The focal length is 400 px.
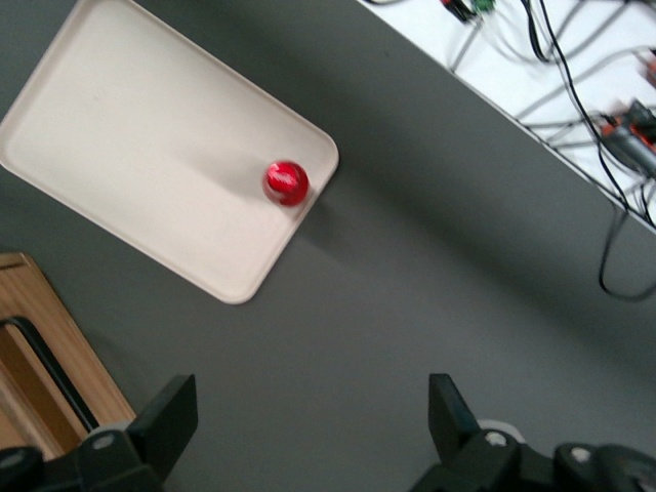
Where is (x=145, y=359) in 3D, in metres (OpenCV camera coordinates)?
(-0.261, 0.157, 0.545)

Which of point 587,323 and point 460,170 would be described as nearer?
point 460,170

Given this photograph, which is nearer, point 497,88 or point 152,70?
point 152,70

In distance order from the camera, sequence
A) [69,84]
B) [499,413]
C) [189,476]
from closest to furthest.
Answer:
[69,84] → [189,476] → [499,413]

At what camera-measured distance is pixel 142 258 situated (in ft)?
1.753

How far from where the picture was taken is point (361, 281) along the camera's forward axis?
1.856ft

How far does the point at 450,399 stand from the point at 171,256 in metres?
0.492

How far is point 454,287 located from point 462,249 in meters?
0.057

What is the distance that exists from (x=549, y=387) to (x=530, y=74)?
47.5 centimetres

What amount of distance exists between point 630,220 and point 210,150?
633 millimetres

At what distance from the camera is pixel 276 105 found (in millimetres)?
533

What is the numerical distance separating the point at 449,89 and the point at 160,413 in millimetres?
562

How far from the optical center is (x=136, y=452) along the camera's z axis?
0.097 metres

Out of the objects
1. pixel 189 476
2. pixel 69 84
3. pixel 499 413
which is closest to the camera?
pixel 69 84

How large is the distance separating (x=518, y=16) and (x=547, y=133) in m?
0.172

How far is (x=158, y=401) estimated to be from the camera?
118 millimetres

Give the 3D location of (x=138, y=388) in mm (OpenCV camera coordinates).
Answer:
(-271, 200, 548)

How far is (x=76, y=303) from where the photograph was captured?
0.531 m

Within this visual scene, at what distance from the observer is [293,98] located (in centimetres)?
53.6

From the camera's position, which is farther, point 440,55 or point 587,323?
point 587,323

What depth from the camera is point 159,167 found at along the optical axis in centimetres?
52.6

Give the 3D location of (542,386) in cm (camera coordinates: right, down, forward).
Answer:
(32.5, 21.8, 60.7)

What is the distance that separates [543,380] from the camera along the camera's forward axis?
0.607m
